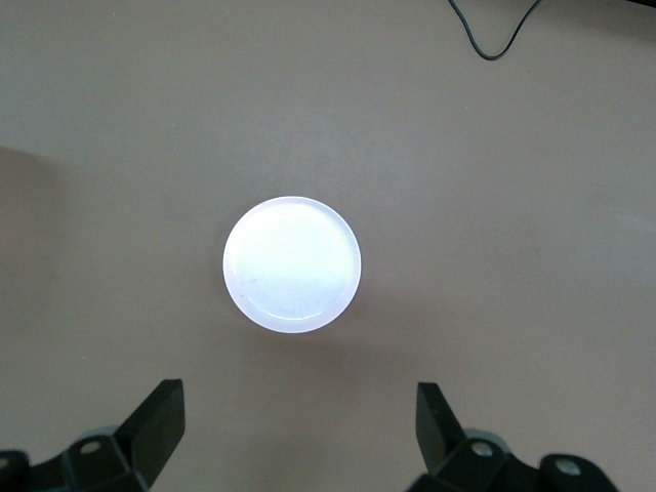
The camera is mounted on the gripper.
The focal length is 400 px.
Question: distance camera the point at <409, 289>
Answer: 556 millimetres

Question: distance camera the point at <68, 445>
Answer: 563 millimetres

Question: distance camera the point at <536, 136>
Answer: 541 millimetres

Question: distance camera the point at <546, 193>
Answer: 547 millimetres

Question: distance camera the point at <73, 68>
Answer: 525 millimetres

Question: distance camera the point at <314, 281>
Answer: 548 millimetres

